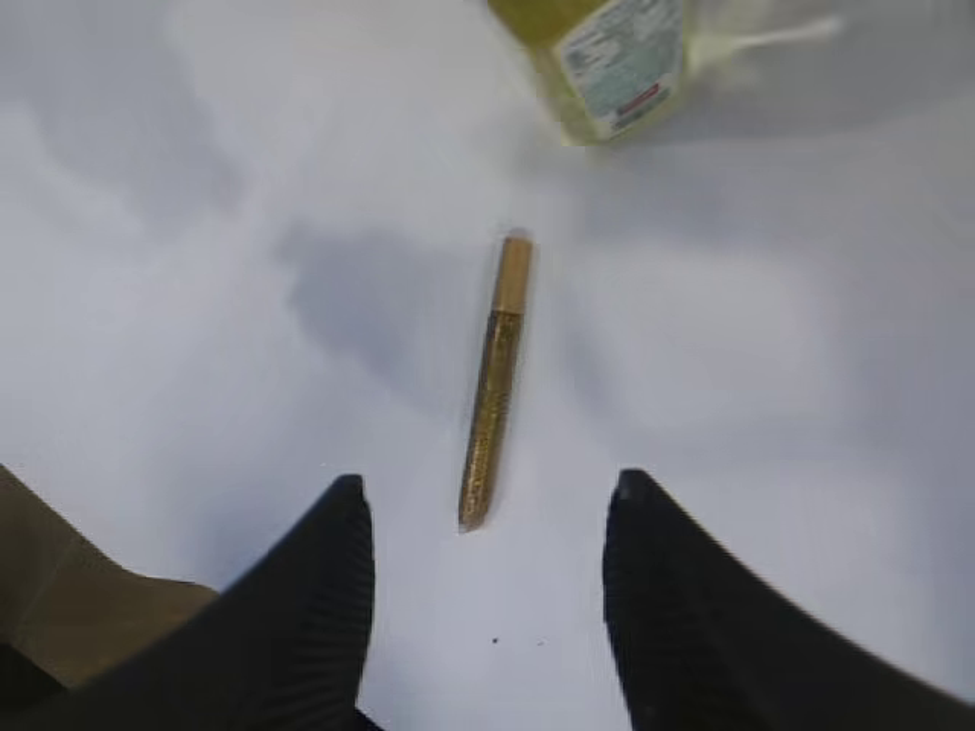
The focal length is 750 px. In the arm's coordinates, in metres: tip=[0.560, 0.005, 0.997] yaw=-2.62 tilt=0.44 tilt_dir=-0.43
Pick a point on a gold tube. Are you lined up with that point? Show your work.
Gold tube: at (498, 358)
Where the gripper would land: (601, 361)
Error right in the image ≈ -0.042 m
Error up in the image ≈ 0.001 m
Image right, in the arm's axes = (cos(yaw), sin(yaw)) = (cos(-2.62), sin(-2.62)) = (-0.867, -0.498)
Image up, in the arm's axes = (-sin(yaw), cos(yaw)) = (0.498, -0.867)
Move = error right · image right + error up · image up = -0.042 · (-0.867, -0.498) + 0.001 · (0.498, -0.867) = (0.037, 0.020) m
New position = tip + move = (0.560, 0.005) + (0.037, 0.020) = (0.597, 0.025) m
Distance to move = √(0.037² + 0.020²) = 0.042 m
Lined up (within 0.02 m)? 0.042 ≥ 0.02, so no
